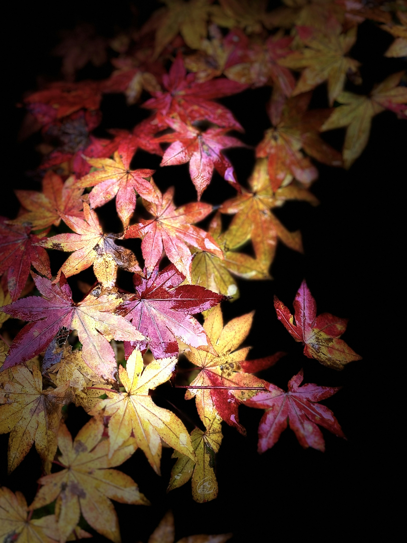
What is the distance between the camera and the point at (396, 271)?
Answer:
~28.8 centimeters
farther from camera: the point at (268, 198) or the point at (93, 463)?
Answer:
The point at (268, 198)
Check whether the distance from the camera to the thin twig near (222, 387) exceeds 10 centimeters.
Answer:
Yep
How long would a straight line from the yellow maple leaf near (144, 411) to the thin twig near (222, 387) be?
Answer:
~4.3 centimeters
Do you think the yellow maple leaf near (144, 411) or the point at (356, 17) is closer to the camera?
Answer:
The yellow maple leaf near (144, 411)
